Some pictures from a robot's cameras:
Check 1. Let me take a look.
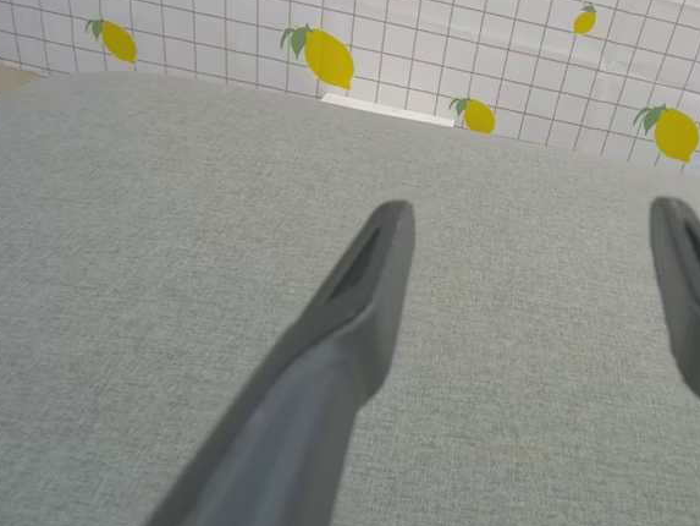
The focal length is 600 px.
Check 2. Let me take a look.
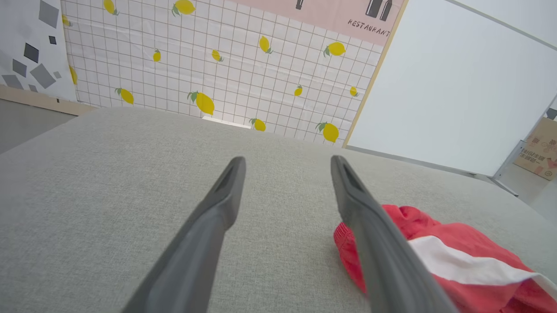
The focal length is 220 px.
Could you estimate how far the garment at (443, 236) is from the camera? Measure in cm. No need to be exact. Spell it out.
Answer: Twenty-three centimetres
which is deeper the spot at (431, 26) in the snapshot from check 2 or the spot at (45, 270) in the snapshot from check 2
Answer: The spot at (431, 26) in the snapshot from check 2
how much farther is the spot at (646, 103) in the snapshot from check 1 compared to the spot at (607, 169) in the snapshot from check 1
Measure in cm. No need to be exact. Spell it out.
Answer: Forty-three centimetres
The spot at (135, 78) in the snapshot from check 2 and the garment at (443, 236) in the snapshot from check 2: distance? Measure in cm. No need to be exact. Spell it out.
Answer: One hundred nine centimetres
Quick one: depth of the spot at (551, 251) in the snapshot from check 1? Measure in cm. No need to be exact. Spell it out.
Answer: Thirty-three centimetres
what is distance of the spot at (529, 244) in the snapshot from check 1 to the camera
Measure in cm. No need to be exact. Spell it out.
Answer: Thirty-three centimetres
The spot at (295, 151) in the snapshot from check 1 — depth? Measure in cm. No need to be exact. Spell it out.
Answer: Forty centimetres
